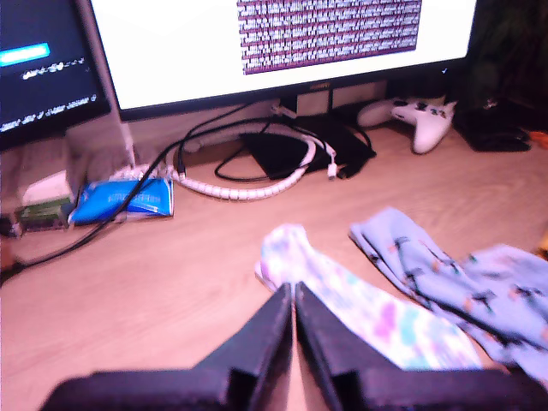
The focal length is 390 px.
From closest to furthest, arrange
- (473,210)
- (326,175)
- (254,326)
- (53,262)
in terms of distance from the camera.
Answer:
(254,326), (53,262), (473,210), (326,175)

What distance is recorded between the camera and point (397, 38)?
1.855 ft

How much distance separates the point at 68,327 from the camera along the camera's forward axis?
0.358m

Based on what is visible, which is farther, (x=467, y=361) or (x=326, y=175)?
(x=326, y=175)

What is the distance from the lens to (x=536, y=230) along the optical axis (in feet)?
1.519

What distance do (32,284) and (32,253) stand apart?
5.2cm

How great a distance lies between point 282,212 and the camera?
0.500 m

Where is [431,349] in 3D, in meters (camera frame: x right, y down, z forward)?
(0.127, 0.116, 0.324)

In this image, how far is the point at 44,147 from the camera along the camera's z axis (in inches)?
19.71

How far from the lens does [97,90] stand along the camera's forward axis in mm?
450

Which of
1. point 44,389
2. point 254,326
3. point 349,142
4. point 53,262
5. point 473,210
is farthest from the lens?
point 349,142

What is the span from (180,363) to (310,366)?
0.262 m

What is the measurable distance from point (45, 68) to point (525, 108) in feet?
2.357

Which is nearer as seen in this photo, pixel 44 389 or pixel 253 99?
pixel 44 389

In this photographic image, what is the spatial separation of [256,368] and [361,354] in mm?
23

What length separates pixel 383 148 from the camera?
64.1 centimetres

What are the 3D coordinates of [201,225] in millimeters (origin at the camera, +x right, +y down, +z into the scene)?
(-97, 19, 480)

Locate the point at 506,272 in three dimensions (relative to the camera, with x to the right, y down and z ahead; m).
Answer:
(0.202, 0.056, 0.347)

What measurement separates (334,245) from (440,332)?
14.9 cm

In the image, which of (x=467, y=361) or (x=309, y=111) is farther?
(x=309, y=111)

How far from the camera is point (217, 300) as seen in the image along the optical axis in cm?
38.3

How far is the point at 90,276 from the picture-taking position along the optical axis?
41.3cm

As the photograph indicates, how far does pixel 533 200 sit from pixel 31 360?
23.29 inches
